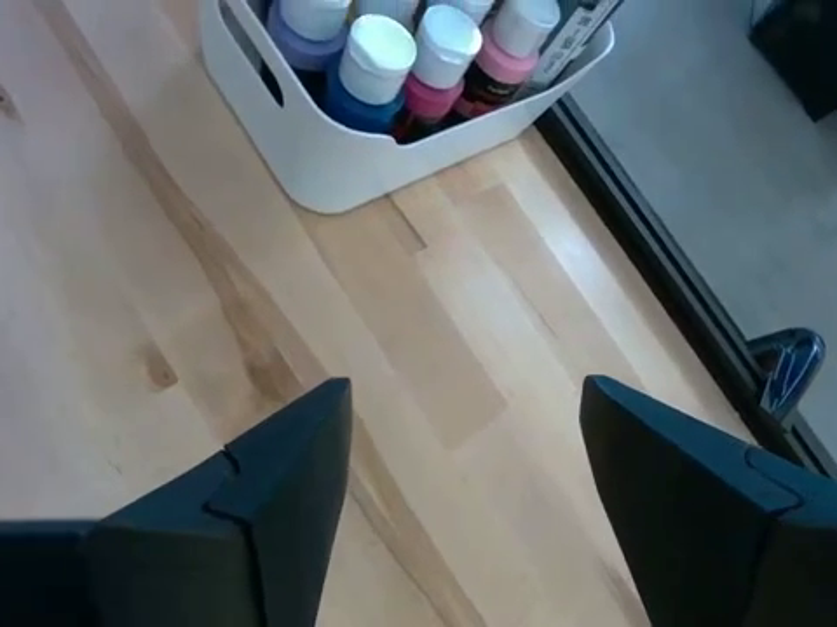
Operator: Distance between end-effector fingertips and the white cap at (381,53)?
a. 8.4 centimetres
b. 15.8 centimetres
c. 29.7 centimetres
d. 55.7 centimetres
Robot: b
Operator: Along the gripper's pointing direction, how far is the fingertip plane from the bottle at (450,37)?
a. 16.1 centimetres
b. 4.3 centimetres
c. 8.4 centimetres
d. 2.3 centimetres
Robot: a
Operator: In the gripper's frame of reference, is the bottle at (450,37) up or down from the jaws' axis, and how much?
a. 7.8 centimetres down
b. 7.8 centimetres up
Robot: b
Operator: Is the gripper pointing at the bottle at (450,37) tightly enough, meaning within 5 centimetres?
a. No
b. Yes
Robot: a
